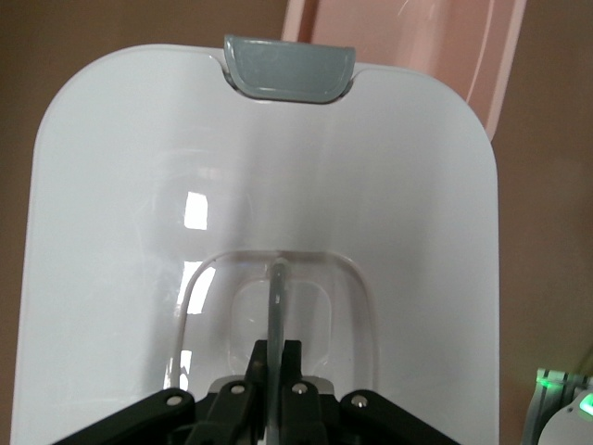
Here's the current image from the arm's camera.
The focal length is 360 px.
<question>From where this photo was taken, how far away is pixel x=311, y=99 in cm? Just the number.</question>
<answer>17.5</answer>
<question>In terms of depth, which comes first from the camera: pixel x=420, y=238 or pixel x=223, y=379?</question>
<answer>pixel x=223, y=379</answer>
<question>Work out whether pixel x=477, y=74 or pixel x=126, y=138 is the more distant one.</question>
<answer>pixel x=477, y=74</answer>
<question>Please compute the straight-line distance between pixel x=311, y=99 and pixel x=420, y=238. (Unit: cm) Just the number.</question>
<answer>8.9</answer>
